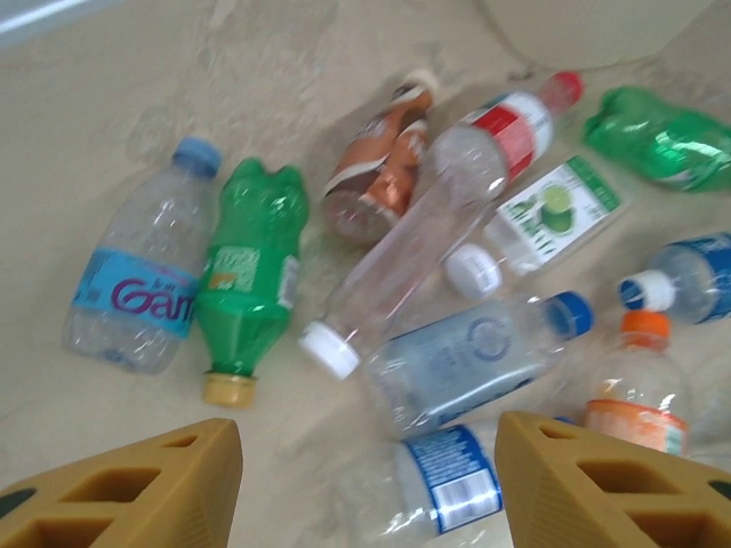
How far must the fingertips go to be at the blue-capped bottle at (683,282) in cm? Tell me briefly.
32.8 cm from the fingertips.
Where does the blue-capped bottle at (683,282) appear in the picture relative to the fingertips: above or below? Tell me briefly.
The blue-capped bottle at (683,282) appears above the fingertips in the picture.
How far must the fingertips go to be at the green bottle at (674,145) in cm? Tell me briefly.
39.5 cm from the fingertips.
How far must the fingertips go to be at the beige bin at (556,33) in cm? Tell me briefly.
42.8 cm from the fingertips.
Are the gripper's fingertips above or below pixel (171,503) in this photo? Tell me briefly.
In the photo, the gripper's fingertips are above pixel (171,503).
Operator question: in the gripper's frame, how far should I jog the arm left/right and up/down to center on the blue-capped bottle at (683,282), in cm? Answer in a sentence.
The gripper should go 23.3 cm to the right and 7.6 cm down.
